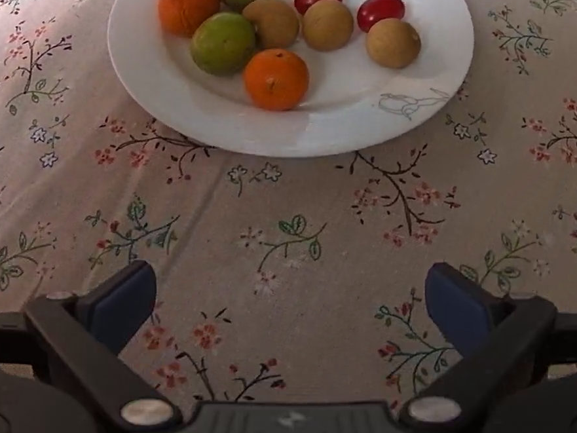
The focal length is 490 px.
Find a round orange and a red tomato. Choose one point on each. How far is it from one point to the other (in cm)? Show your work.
Round orange: pixel (276, 78), depth: about 21.8 cm
Red tomato: pixel (382, 8), depth: about 25.4 cm
Offset in the image plane: about 7.2 cm
Depth offset = 25.4 - 21.8 = 3.6 cm
Distance = sqrt(offset in the image plane^2 + depth offset^2) = sqrt(7.2^2 + 3.6^2) = 8.0 cm
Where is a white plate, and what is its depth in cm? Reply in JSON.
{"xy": [356, 105], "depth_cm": 23.4}
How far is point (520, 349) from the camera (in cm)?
6.8
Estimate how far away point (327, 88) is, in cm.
24.2
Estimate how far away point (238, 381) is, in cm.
16.6
